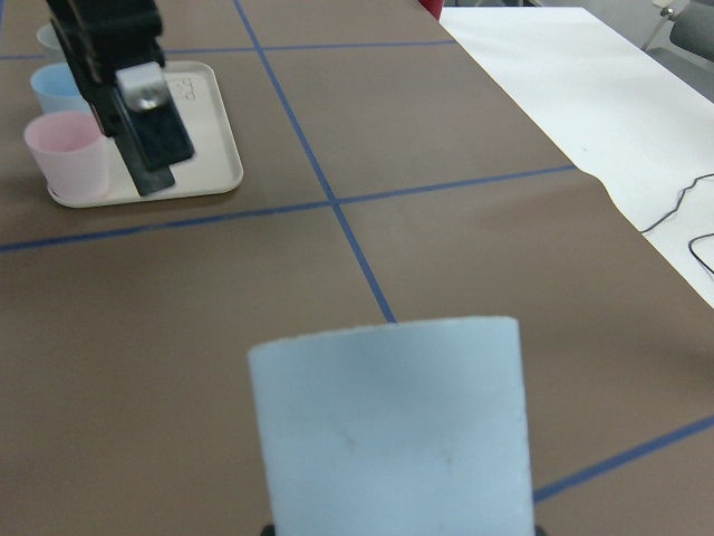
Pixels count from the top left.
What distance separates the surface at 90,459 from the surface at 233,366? 13.6 cm.
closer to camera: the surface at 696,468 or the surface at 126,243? The surface at 696,468.
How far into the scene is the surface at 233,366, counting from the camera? 48.8 cm.
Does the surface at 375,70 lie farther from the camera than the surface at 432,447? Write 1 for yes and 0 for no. 1
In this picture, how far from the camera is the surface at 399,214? 66.5 cm.
